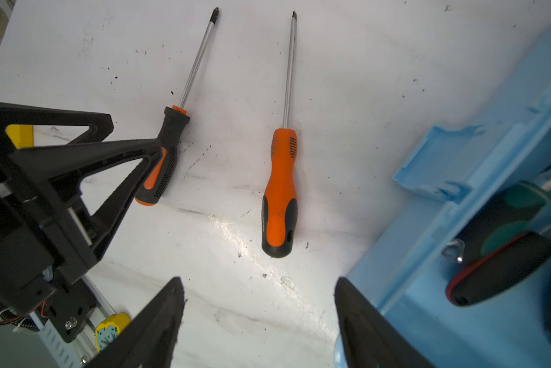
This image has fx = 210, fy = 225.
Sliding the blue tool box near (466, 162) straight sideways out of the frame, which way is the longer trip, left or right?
left
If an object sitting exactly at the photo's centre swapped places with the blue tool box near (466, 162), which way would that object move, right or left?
right
